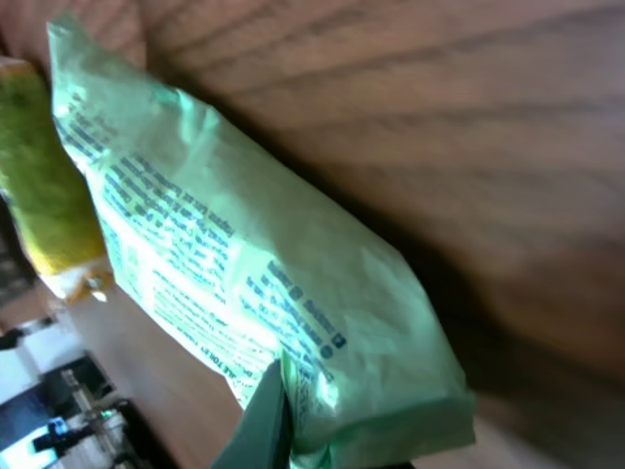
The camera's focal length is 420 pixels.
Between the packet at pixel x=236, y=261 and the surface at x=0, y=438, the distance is 3102 mm.
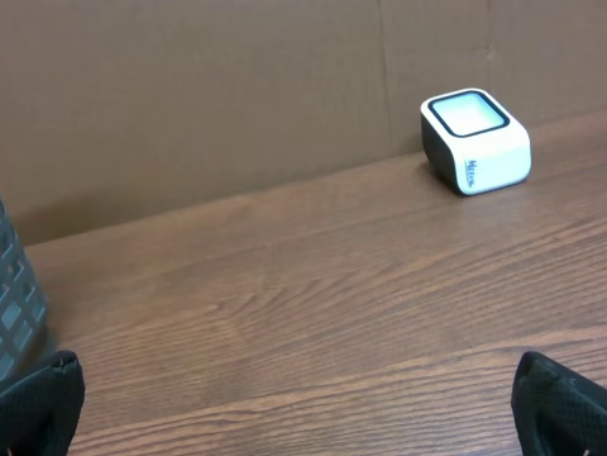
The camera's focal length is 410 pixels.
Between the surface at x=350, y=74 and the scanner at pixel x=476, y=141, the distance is 201 mm.
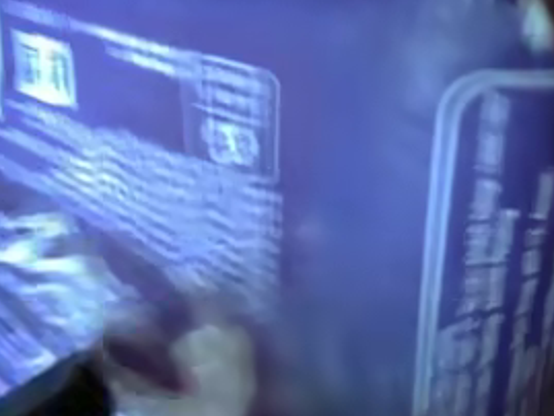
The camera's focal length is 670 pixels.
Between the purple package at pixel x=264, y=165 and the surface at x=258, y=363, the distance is 27 mm.
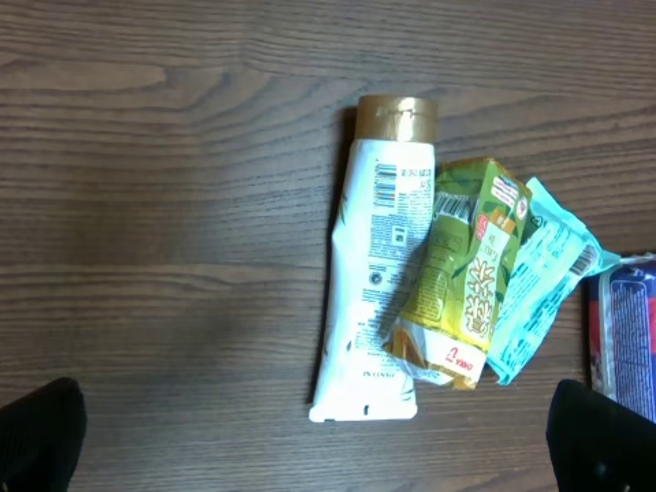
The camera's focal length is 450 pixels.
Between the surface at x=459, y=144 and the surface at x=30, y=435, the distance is 297 mm.
